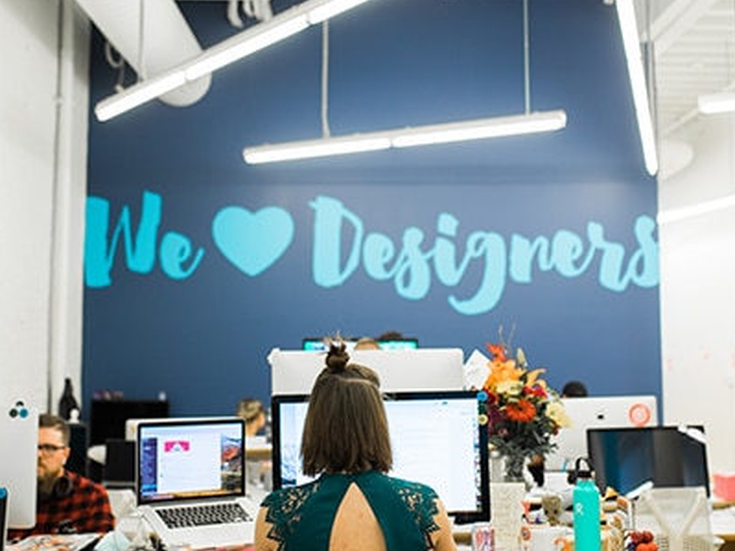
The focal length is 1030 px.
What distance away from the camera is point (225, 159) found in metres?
8.41

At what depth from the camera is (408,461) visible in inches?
127

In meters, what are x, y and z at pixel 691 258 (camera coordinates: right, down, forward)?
(4.22, -0.22, 13.47)

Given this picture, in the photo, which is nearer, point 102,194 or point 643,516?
point 643,516

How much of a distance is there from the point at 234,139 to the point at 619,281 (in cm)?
334

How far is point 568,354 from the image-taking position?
8.30 m

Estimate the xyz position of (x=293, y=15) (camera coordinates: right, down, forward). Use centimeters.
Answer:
(-37, -129, 508)

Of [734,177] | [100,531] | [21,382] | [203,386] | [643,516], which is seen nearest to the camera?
[643,516]

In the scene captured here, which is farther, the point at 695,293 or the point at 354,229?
the point at 695,293

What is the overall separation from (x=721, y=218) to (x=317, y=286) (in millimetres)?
6382

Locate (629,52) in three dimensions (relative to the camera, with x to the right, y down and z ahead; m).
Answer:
(1.43, -1.22, 5.62)

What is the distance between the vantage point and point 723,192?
1240 cm

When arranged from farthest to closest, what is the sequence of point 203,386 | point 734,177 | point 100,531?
1. point 734,177
2. point 203,386
3. point 100,531

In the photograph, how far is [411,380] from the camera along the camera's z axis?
361cm

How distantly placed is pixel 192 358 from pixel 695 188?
7.79m

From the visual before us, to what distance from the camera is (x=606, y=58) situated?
8541 mm

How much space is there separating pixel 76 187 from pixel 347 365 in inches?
240

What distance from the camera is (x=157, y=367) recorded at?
8266mm

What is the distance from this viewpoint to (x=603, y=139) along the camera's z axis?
334 inches

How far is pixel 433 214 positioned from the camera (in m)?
8.40

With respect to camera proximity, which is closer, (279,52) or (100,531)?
(100,531)

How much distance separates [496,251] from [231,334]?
2244 millimetres

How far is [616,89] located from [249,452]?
14.9 feet
